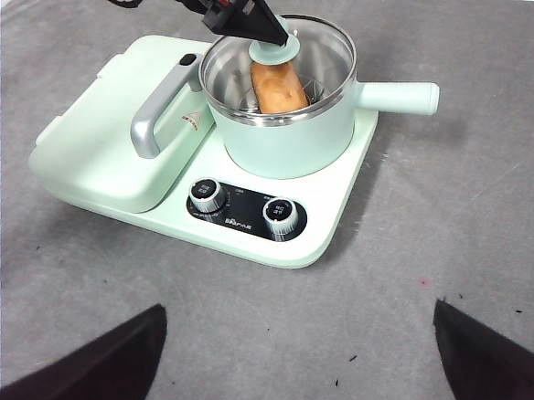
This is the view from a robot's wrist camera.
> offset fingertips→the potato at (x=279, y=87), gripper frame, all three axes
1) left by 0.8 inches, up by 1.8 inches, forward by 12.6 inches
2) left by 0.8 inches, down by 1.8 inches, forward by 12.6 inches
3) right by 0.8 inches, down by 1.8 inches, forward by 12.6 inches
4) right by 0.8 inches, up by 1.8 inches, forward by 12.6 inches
1
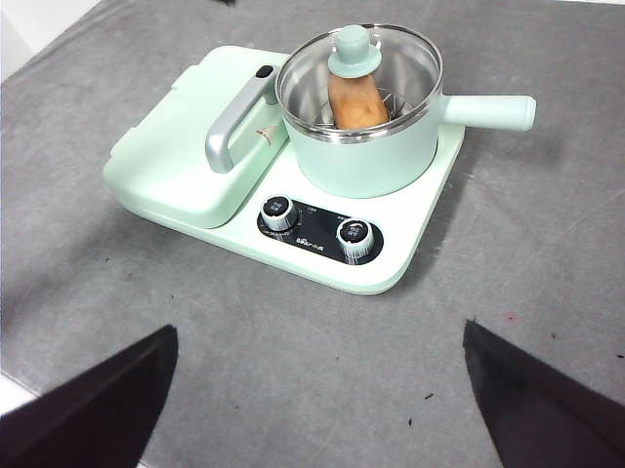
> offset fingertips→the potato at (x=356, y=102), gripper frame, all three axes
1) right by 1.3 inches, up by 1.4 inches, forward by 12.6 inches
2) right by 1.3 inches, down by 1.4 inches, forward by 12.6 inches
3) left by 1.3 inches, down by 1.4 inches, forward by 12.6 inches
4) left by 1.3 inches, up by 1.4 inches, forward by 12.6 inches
1
